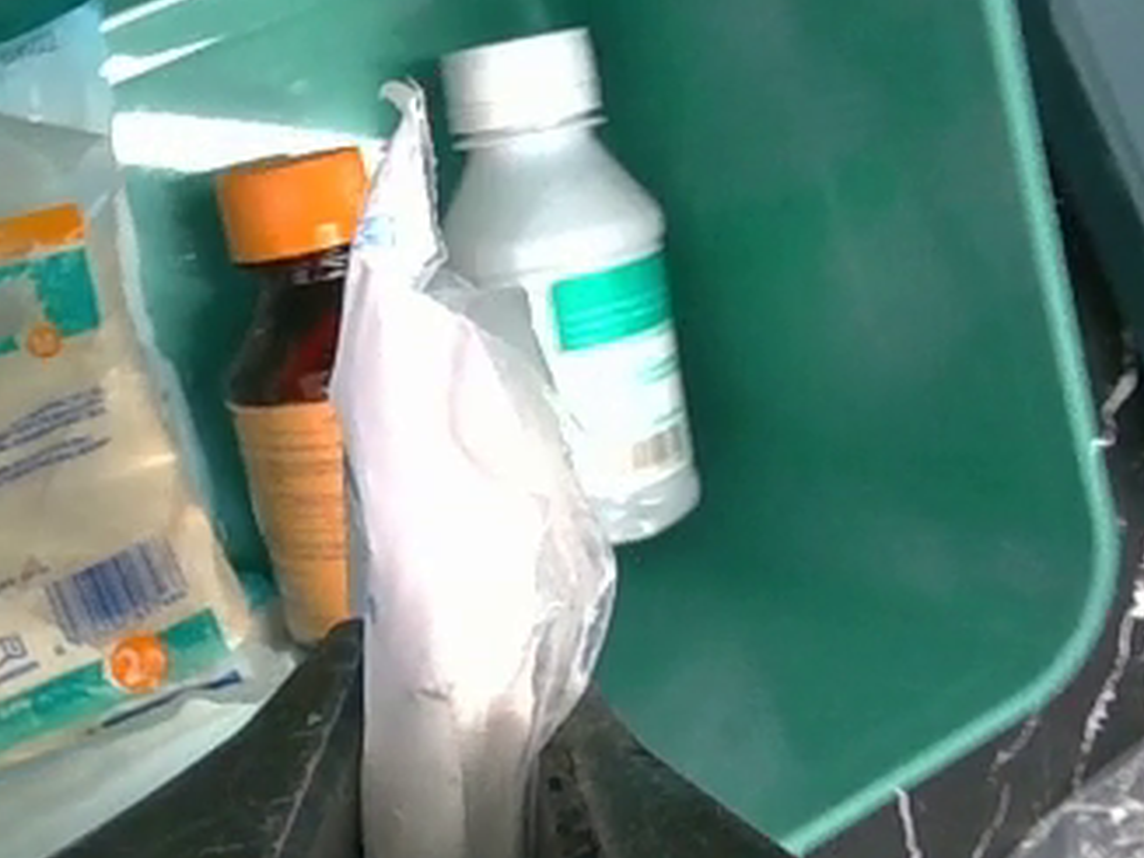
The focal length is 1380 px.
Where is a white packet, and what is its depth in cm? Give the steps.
Pixel: (484, 558)
Opposite edges: (366, 700), (582, 692)
Apparent size = sqrt((582 - 366)^2 + (700 - 692)^2) = 216 px
True size ≈ 1.9 cm
Depth = focal length * true size / apparent size = 1380 * 1.9 / 216 = 12.1 cm
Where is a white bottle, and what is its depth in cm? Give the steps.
Pixel: (547, 222)
Opposite edges: (477, 49), (676, 520)
Apparent size = sqrt((676 - 477)^2 + (520 - 49)^2) = 511 px
True size ≈ 10.0 cm
Depth = focal length * true size / apparent size = 1380 * 10.0 / 511 = 27.0 cm
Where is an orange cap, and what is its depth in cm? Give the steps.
Pixel: (285, 208)
Opposite edges: (287, 160), (305, 253)
Apparent size = sqrt((305 - 287)^2 + (253 - 160)^2) = 95 px
True size ≈ 1.6 cm
Depth = focal length * true size / apparent size = 1380 * 1.6 / 95 = 23.2 cm
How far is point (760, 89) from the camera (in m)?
0.238
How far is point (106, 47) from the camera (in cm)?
25.8
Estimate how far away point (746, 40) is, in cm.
23.6
